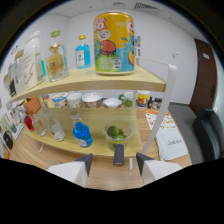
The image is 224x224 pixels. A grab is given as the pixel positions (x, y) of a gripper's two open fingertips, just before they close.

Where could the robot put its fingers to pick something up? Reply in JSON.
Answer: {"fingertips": [[45, 125], [57, 117]]}

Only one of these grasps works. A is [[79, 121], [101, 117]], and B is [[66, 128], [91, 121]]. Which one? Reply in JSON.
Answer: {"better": "B", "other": "finger_hits_object"}

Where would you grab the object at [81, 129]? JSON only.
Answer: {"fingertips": [[67, 126], [89, 122]]}

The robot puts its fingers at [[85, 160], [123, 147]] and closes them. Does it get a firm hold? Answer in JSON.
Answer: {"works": false, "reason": "finger_hits_object"}

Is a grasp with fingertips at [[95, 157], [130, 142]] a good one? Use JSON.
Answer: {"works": false, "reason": "finger_hits_object"}

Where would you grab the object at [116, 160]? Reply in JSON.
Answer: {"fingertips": [[101, 137], [132, 145]]}

